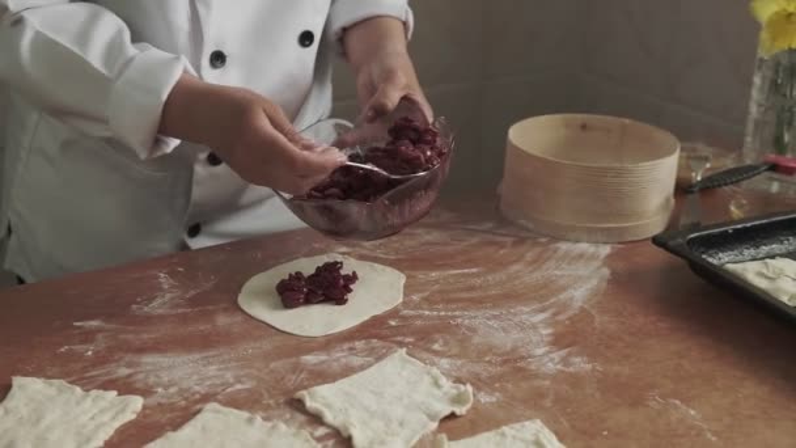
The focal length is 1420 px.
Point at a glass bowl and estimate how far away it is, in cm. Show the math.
Pixel: (379, 208)
Endpoints: (292, 211), (444, 180)
Apparent size = sqrt((444 - 292)^2 + (211 - 180)^2) = 155 px
True size: about 15.9 cm
Depth = focal length * true size / apparent size = 1420 * 15.9 / 155 = 145.7 cm
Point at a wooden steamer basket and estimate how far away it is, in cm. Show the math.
Pixel: (589, 177)
Endpoints: (504, 172), (674, 182)
Apparent size = sqrt((674 - 504)^2 + (182 - 172)^2) = 170 px
True size: about 19.6 cm
Depth = focal length * true size / apparent size = 1420 * 19.6 / 170 = 163.7 cm
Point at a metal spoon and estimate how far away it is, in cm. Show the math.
Pixel: (385, 173)
Endpoints: (344, 164), (427, 172)
Apparent size = sqrt((427 - 344)^2 + (172 - 164)^2) = 83 px
True size: about 8.4 cm
Depth = focal length * true size / apparent size = 1420 * 8.4 / 83 = 143.7 cm
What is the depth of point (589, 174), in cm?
159.1
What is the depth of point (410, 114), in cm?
154.7
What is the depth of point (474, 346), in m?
1.390
